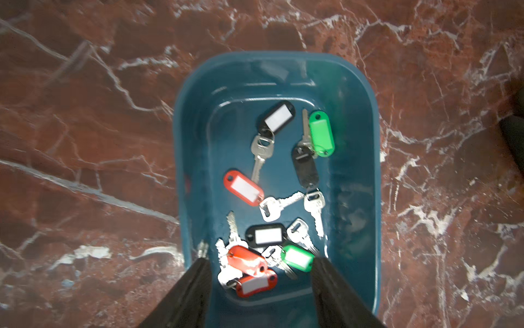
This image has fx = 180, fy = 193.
Operator question: is the storage box at (354, 158) to the gripper's left in this view? -> No.
Robot, is the lone red tag at (244, 190) under 5.7 centimetres from your finger tips? -> No.
What's the forward offset of the storage box at (354, 158) from the fingertips along the tool axis? Report lengths in centimeters. No need to be exact. Spell it out. -> Ten centimetres.
Can you tell me the distance from the gripper's fingers to the keys at (266, 236)? Report lengths in centimeters. No need to be exact. Spell it out. -> Twelve centimetres.
